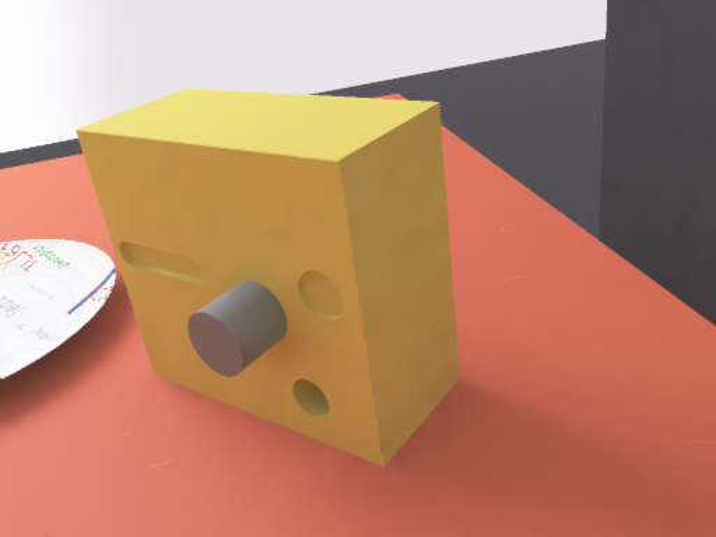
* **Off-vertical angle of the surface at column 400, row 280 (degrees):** 0
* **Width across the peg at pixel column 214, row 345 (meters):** 0.031
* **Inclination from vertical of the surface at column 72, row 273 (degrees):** 71
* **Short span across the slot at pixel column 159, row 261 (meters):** 0.014
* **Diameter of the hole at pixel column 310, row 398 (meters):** 0.021
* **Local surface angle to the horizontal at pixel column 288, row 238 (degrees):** 90
